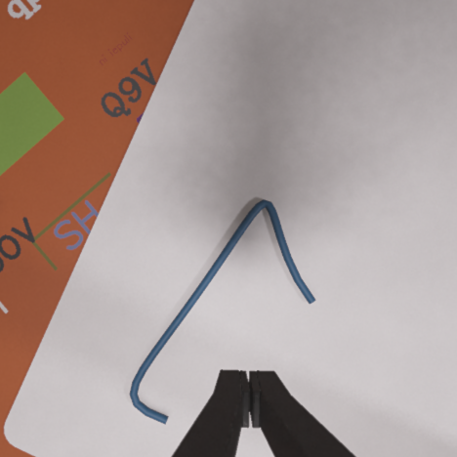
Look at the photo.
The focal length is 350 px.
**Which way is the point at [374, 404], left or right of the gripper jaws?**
right

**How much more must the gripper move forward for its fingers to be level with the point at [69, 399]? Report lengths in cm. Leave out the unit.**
15.8

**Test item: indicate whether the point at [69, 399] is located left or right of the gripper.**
left

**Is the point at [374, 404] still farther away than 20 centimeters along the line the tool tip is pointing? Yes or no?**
No

